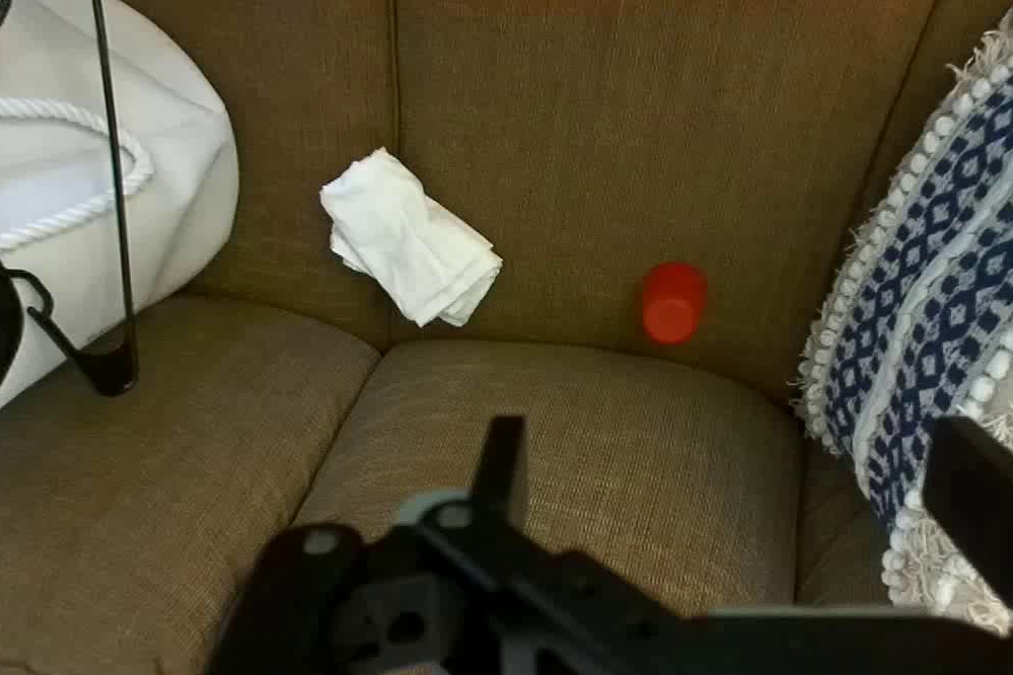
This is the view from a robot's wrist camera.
Q: After setting the jaws for the red cup and then reaching for the white towel at [400, 239], is the jaw gap too wide or too narrow?
A: too narrow
Q: Which would be easier to squeeze onto a nearly full shelf, the white towel at [400, 239] or the red cup?
A: the red cup
Q: On which side should I place a label so it stays clear of the red cup, left or right?
A: left
